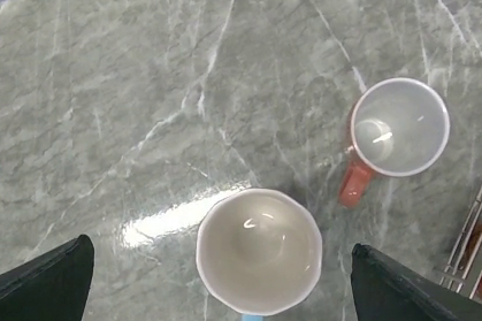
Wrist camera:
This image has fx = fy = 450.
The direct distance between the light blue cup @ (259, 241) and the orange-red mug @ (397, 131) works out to 16.1 cm.
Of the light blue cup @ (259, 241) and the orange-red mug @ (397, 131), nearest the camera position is the light blue cup.
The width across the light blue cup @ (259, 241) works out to 8.0 cm.
